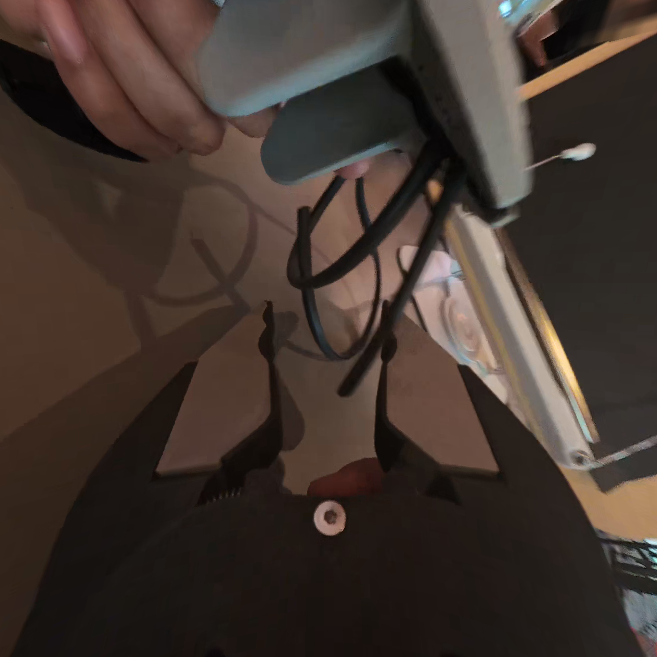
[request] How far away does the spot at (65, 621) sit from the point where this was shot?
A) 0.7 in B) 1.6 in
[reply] B) 1.6 in
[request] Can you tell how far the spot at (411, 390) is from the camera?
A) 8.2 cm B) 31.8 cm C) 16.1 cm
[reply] A) 8.2 cm
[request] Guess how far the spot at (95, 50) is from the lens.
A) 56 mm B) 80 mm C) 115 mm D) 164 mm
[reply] B) 80 mm
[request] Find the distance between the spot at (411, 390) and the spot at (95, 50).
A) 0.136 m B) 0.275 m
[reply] A) 0.136 m
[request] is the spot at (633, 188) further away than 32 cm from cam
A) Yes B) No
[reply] B) No
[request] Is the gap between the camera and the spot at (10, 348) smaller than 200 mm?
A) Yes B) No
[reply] A) Yes
